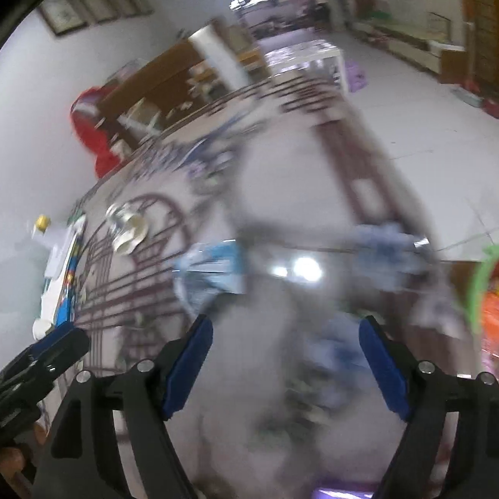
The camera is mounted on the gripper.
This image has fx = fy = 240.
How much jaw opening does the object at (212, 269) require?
5.4 centimeters

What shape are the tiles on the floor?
Square

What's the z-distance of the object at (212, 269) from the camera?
20.5 centimeters

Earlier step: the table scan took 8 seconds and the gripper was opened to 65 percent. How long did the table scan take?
8 seconds

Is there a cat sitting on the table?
No, there isn't.

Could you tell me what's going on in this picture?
A gripper with blue-padded fingers is held over a patterned tabletop with a crumpled blue wrapper and other small items on it, in a room with a pale tiled floor.

